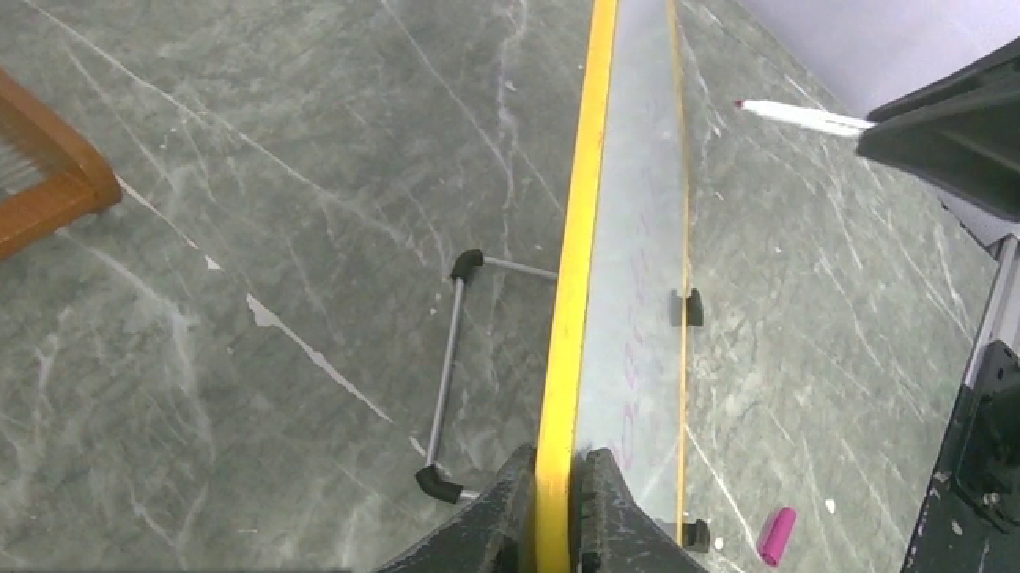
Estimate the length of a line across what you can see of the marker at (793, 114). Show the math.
Real span ≈ 6.0 cm
Opposite edges: (740, 101), (862, 131)
Span in pixels = √((862 − 740)² + (131 − 101)²) = 126 px
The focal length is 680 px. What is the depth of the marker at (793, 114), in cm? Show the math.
Depth = focal length × real span ÷ span in pixels = 680 × 6.0 ÷ 126 = 32.4 cm
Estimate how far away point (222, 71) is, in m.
0.398
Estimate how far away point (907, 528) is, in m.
0.511
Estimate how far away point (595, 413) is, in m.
0.144
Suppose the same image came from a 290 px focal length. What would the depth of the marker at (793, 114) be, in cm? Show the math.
Depth = focal length × real span ÷ span in pixels = 290 × 6.0 ÷ 126 = 13.8 cm
